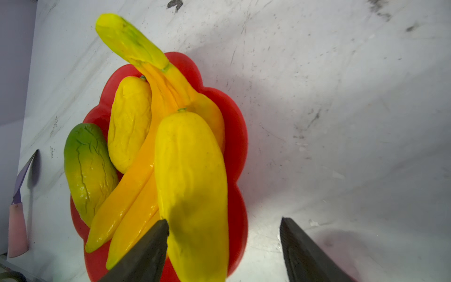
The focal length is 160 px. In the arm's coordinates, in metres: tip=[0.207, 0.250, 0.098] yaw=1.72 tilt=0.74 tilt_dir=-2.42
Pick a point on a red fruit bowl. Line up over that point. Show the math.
Red fruit bowl: pixel (97, 116)
Going straight down, the gripper lands at: (239, 211)
Error right in the picture ~ -0.204 m
Error up in the picture ~ 0.092 m
Picture right, in the arm's axes = (cos(yaw), sin(yaw)) = (cos(1.72), sin(1.72)) = (-0.149, 0.989)
Picture up, in the arm's axes = (-sin(yaw), cos(yaw)) = (-0.989, -0.149)
Move = error right * picture right + error up * picture up = -0.204 * (-0.149, 0.989) + 0.092 * (-0.989, -0.149) = (-0.061, -0.215) m
New position = tip + move = (0.207, 0.250) + (-0.061, -0.215) = (0.146, 0.035) m
Distance to move = sqrt((-0.061)**2 + (-0.215)**2) = 0.223 m
Lined up before the move (within 0.02 m)? 0.223 >= 0.02, so no
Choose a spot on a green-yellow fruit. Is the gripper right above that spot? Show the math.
Green-yellow fruit: pixel (91, 175)
Going straight down, the gripper lands at: (239, 211)
Error right in the picture ~ -0.175 m
Error up in the picture ~ 0.020 m
Picture right, in the arm's axes = (cos(yaw), sin(yaw)) = (cos(1.72), sin(1.72)) = (-0.149, 0.989)
Picture up, in the arm's axes = (-sin(yaw), cos(yaw)) = (-0.989, -0.149)
Move = error right * picture right + error up * picture up = -0.175 * (-0.149, 0.989) + 0.020 * (-0.989, -0.149) = (0.006, -0.176) m
New position = tip + move = (0.207, 0.250) + (0.006, -0.176) = (0.213, 0.074) m
Distance to move = sqrt(0.006**2 + (-0.176)**2) = 0.176 m
Lined up (within 0.02 m)? 0.176 >= 0.02, so no
